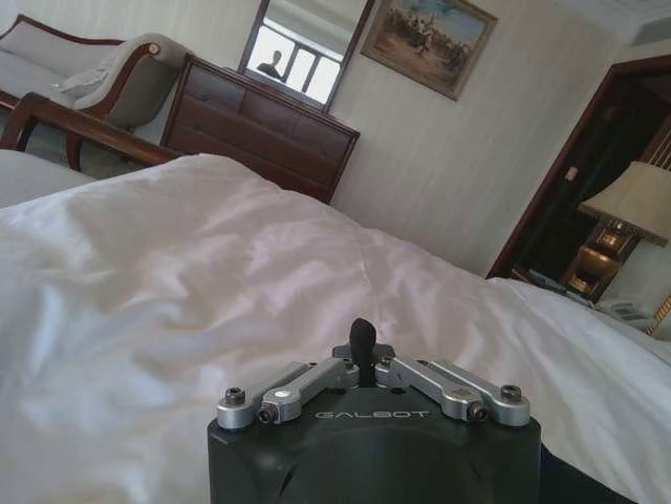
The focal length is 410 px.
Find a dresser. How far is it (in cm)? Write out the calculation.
Pixel: (224, 114)
Endpoints: (174, 99), (346, 163)
Size in the image = √((346 − 174)² + (163 − 99)²) = 184 px
Physical size ≈ 112.8 cm
Depth = focal length × physical size / size in the image = 410 × 112.8 / 184 = 251.3 cm
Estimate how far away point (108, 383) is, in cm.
31.6
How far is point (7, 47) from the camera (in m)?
2.63
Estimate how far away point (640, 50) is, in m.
2.86
